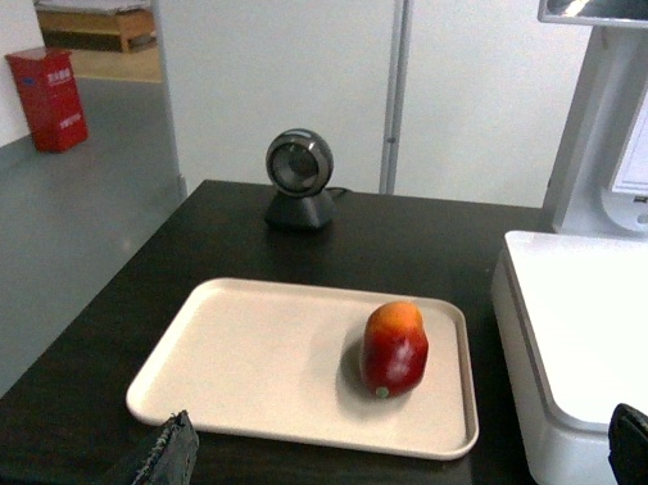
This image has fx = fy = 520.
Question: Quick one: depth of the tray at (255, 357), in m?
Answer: Approximately 0.505m.

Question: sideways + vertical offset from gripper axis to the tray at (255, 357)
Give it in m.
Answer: Left: 0.101m and down: 0.227m.

